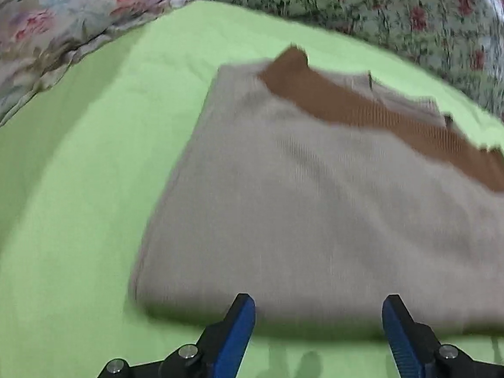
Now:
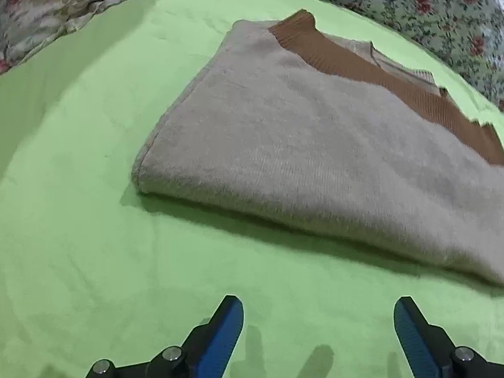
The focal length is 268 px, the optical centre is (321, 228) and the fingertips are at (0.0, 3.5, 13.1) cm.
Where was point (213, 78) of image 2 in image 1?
[202, 149]
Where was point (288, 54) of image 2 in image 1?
[282, 105]
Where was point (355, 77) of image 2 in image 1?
[356, 122]
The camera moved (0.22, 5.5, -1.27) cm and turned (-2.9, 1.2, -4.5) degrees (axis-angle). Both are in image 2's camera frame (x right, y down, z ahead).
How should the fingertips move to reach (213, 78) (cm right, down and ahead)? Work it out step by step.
Match in image 1: (202, 149)
Lens distortion: too large to triangulate
Depth by eye ≈ 19.3 cm
Right of the camera ≈ -9.4 cm
Down from the camera ≈ -13.1 cm
From the fingertips = (right, down, depth) - fingertips = (-9.4, -13.1, 19.3) - (0.0, 3.5, 13.1) = (-9.4, -16.6, 6.2) cm
Between the fingers? no
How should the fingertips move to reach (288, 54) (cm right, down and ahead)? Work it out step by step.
Match in image 1: (282, 105)
Lens distortion: too large to triangulate
Depth by eye ≈ 25.3 cm
Right of the camera ≈ -3.6 cm
Down from the camera ≈ -19.5 cm
From the fingertips = (right, down, depth) - fingertips = (-3.6, -19.5, 25.3) - (0.0, 3.5, 13.1) = (-3.6, -23.0, 12.2) cm
Between the fingers? no
